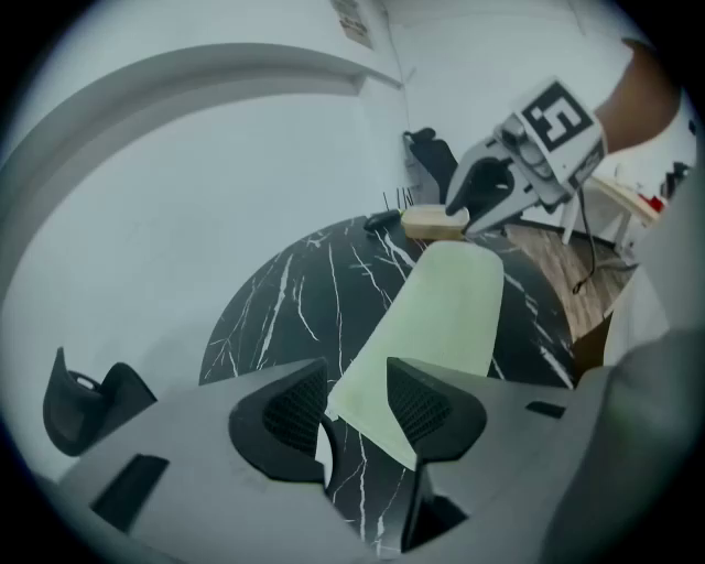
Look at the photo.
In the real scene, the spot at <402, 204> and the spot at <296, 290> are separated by 1209 mm, point to point.
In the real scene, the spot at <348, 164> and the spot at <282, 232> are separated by 610 mm, point to point.
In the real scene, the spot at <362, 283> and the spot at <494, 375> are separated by 270 mm, point to point.
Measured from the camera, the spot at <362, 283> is 343 mm away.
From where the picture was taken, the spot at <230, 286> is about 550 mm away.
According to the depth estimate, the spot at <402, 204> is 1260 mm from the camera.
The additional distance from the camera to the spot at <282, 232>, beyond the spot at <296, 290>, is 286 mm.
